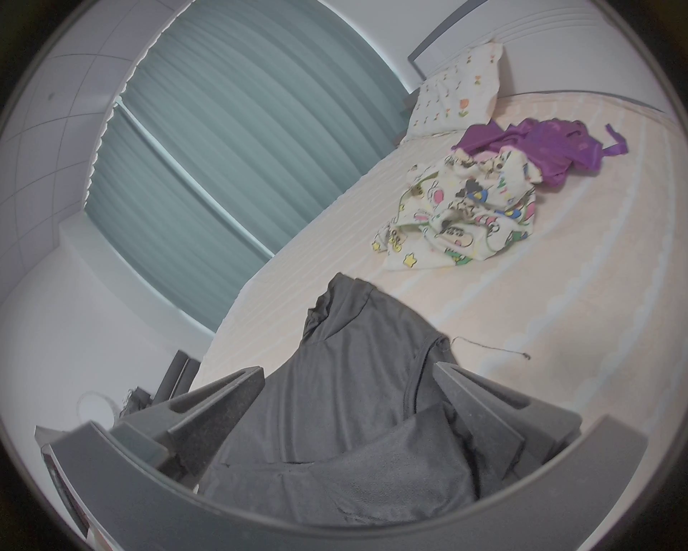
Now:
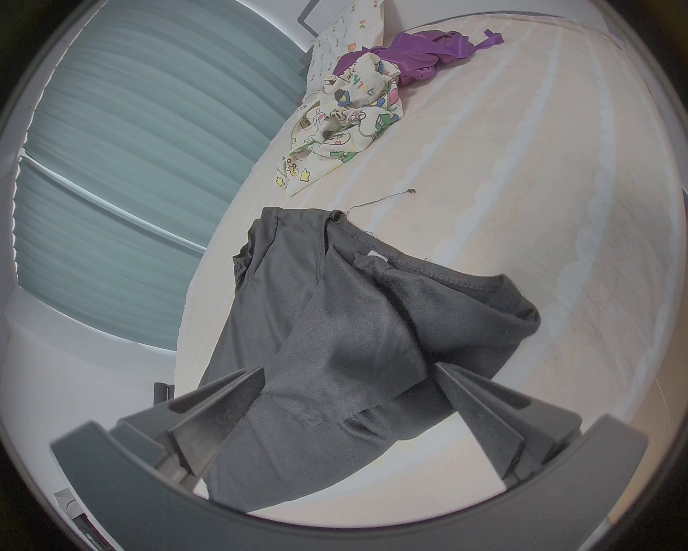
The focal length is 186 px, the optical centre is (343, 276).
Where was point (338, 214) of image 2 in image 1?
[443, 340]
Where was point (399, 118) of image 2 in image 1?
[527, 236]
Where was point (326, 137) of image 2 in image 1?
[444, 226]
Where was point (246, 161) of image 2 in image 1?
[333, 187]
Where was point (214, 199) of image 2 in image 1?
[294, 213]
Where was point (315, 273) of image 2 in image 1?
[403, 394]
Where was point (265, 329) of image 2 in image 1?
[328, 411]
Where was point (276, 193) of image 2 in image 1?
[366, 252]
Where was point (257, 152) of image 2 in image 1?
[346, 182]
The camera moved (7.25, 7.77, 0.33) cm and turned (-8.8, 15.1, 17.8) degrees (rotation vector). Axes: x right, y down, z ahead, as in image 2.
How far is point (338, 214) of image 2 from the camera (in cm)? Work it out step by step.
In image 1: (443, 340)
Lens distortion: too large to triangulate
Estimated depth ≈ 20.2 cm
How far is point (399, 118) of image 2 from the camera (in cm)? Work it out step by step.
In image 1: (527, 236)
Lens distortion: too large to triangulate
Estimated depth ≈ 20.4 cm
